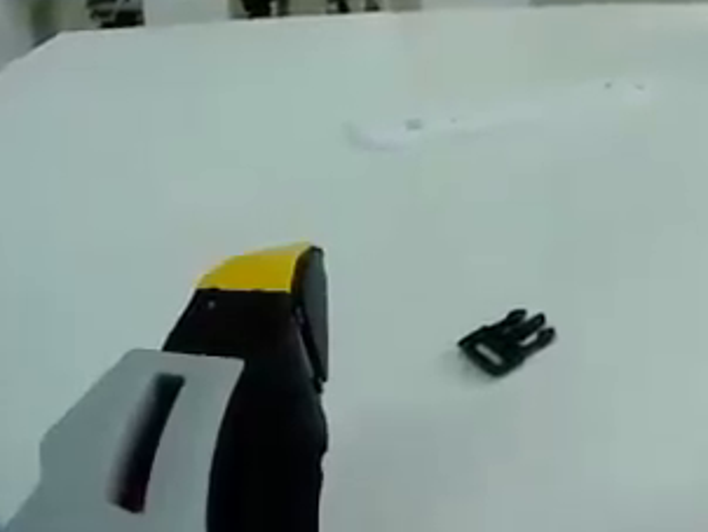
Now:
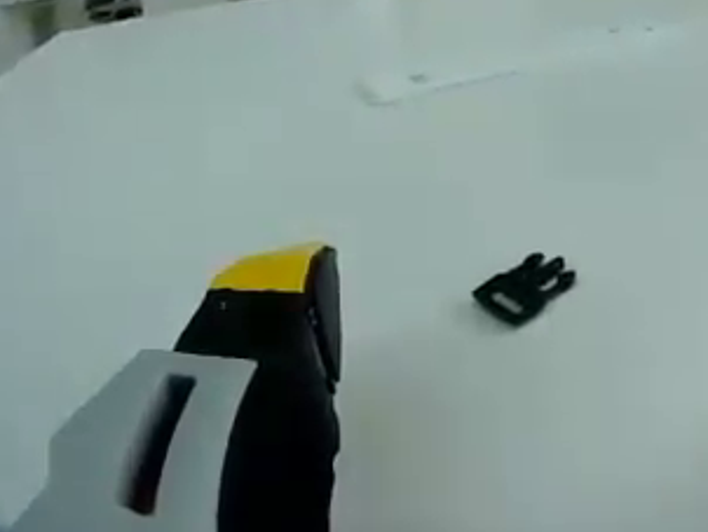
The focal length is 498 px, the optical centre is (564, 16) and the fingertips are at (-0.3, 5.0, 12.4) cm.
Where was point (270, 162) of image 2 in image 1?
[264, 196]
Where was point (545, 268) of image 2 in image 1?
[526, 323]
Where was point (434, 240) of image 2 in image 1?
[423, 288]
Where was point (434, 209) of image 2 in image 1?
[423, 258]
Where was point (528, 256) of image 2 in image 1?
[511, 312]
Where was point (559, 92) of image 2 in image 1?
[550, 147]
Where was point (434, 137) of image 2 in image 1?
[426, 185]
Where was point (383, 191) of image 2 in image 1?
[374, 235]
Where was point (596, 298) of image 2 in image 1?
[575, 353]
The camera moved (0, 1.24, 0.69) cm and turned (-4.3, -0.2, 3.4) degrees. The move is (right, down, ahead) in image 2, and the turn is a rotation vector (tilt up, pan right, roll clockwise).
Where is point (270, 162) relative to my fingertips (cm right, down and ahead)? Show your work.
In image 1: (264, 196)
Lens distortion: too large to triangulate
Depth ≈ 20.3 cm
Right of the camera ≈ -14.3 cm
Down from the camera ≈ 7.1 cm
From the fingertips = (right, down, depth) - fingertips = (-14.3, 7.1, 20.3) - (-0.3, 5.0, 12.4) = (-14.0, 2.1, 7.9) cm
Would the fingertips close on that exact spot? no
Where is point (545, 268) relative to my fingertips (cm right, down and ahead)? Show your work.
In image 1: (526, 323)
Lens distortion: too large to triangulate
Depth ≈ 14.0 cm
Right of the camera ≈ -0.6 cm
Down from the camera ≈ 7.8 cm
From the fingertips = (right, down, depth) - fingertips = (-0.6, 7.8, 14.0) - (-0.3, 5.0, 12.4) = (-0.3, 2.8, 1.6) cm
Would the fingertips close on that exact spot? no
